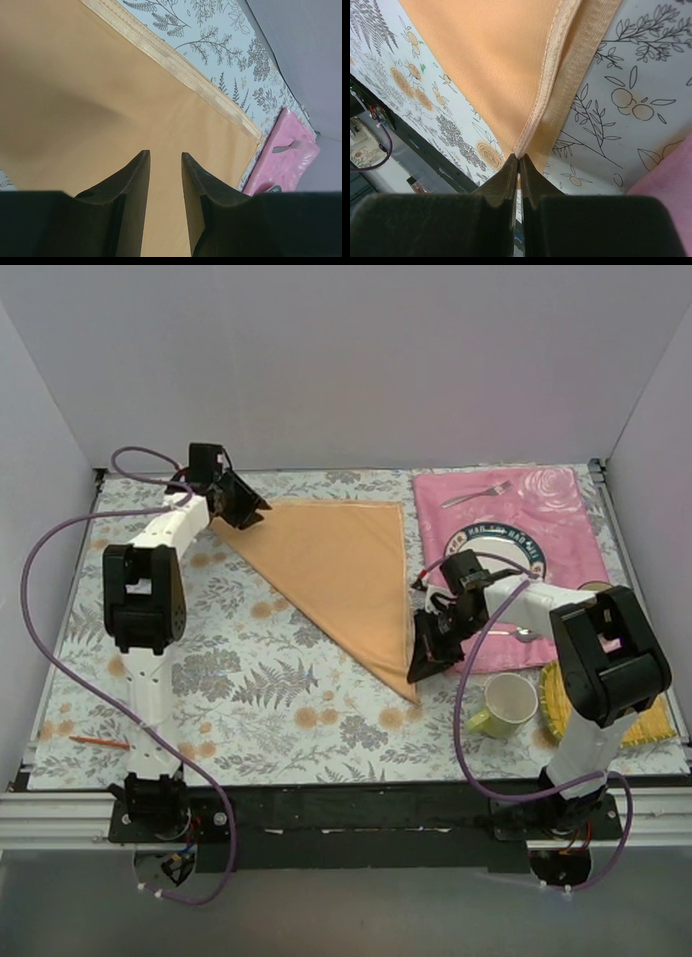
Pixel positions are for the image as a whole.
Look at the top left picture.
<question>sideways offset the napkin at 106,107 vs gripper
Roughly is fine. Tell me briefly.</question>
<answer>Maybe 5 cm to the left.</answer>
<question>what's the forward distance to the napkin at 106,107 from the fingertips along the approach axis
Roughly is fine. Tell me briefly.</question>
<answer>4 cm or so.</answer>
